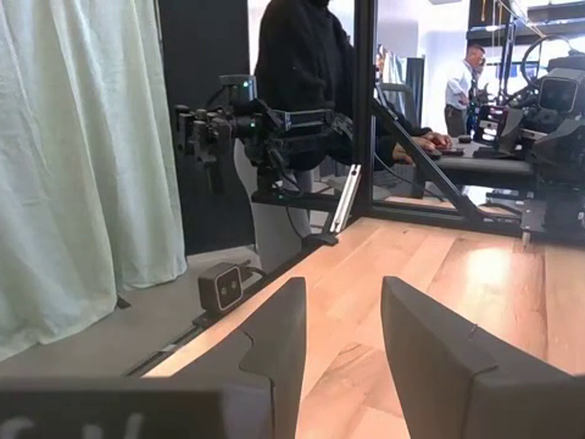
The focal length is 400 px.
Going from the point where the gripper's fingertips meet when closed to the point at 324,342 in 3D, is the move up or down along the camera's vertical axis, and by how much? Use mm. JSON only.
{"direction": "down", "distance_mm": 109}

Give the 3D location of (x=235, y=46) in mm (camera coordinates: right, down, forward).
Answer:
(-346, -1061, 2452)

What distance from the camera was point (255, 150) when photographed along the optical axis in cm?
89.9

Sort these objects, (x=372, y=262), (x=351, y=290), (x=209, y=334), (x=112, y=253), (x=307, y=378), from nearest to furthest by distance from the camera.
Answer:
(x=307, y=378) < (x=209, y=334) < (x=351, y=290) < (x=372, y=262) < (x=112, y=253)

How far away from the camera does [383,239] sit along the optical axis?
0.690 meters

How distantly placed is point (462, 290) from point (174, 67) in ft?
7.387

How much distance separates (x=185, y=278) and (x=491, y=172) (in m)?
2.013

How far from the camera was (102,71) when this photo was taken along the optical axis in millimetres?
1965

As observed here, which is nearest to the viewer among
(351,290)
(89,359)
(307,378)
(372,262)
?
(307,378)

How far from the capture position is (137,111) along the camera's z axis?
2.135 metres

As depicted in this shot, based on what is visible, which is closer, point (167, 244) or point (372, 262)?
point (372, 262)

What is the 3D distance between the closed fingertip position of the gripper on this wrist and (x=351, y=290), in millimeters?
419

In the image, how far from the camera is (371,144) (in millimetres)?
774

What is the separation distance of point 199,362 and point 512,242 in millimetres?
716

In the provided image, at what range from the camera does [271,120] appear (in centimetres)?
86.3

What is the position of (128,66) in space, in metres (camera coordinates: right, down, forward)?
(-0.843, -0.789, 2.077)

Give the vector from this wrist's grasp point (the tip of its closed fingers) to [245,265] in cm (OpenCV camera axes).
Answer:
(-7.5, 3.9, 39.9)

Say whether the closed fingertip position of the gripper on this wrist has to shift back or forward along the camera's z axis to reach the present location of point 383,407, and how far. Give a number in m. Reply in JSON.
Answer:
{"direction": "forward", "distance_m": 0.211}

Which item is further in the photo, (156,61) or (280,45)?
(156,61)

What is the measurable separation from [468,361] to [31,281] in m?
2.109

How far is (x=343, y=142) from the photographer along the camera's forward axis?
0.963m

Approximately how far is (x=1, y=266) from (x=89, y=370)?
1.888 feet

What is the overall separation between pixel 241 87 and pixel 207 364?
0.828m

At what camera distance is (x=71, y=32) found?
1.820 metres

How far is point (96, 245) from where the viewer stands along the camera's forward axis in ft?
6.646

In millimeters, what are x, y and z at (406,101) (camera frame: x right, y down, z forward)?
(501, -515, 1712)

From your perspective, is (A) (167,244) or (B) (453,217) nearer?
(B) (453,217)
